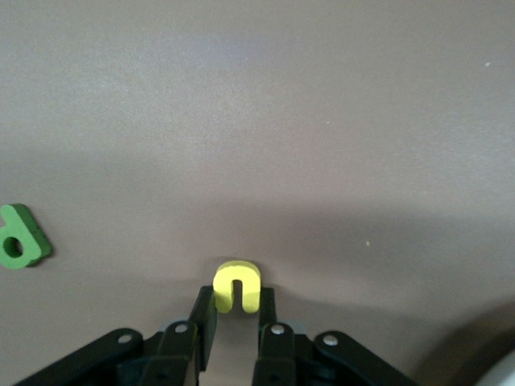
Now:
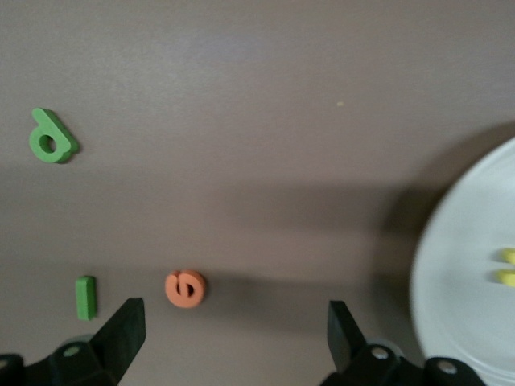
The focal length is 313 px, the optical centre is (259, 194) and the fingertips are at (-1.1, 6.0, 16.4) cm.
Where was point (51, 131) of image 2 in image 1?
[20, 233]
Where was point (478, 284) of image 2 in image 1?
out of view
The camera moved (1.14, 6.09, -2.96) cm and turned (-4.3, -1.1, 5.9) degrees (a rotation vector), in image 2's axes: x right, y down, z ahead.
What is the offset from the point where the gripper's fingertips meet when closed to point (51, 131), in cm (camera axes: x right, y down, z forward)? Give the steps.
Same point in image 1: (20, 233)
Lens distortion: small
Without the rotation = (20, 233) rotated by (4.3, 1.1, -5.9) degrees = (35, 232)
Disparity in y = 232 - 131 = 101 px
Pixels from centre = 232 - 194 = 38 px
Depth = (focal length × move down - pixels from centre × move ahead) / disparity = (313 × 6.09 - 38 × (-2.96)) / 101 = (1906.17 - (-112.48)) / 101 = 2018.65 / 101 = 20.0 cm
Right of the camera ≈ -13.5 cm
Down from the camera ≈ -4.1 cm
From the fingertips = (right, down, depth) - fingertips = (-13.5, -4.1, 20.0) - (-1.1, 6.0, 16.4) = (-12.4, -10.1, 3.6) cm
Is that point where the fingertips would close? no
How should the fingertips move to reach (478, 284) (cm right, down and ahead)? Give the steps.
Same point in image 1: out of view, so can't triangulate
Depth ≈ 20.0 cm
Right of the camera ≈ 14.2 cm
Down from the camera ≈ 5.8 cm
From the fingertips = (right, down, depth) - fingertips = (14.2, 5.8, 20.0) - (-1.1, 6.0, 16.4) = (15.3, -0.2, 3.6) cm
Is that point where the fingertips would close? no
